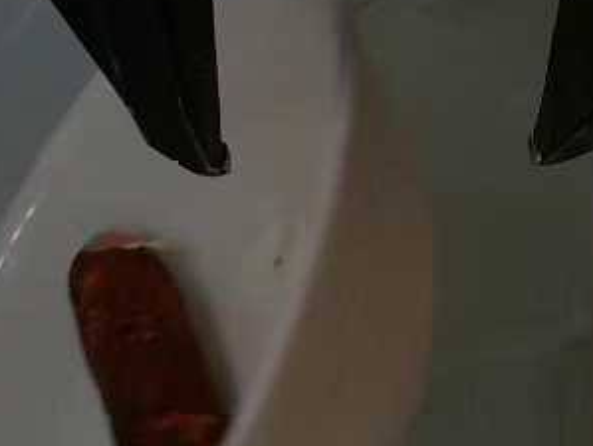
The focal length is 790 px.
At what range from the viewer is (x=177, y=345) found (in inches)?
6.52

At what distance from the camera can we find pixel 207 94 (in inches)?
3.69

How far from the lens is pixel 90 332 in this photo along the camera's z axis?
0.677 feet

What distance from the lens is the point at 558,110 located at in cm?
9.7

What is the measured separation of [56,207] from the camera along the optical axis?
24.3 cm

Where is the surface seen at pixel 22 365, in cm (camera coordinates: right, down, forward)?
(-7.9, 4.2, 22.7)

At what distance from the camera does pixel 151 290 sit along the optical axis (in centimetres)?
18.9

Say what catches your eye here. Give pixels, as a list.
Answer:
- sausage (149, 393)

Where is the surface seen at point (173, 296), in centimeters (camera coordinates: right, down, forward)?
(-2.9, 1.7, 18.5)

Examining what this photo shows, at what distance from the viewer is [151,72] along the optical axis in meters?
0.083

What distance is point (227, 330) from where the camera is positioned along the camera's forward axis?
17.6 cm
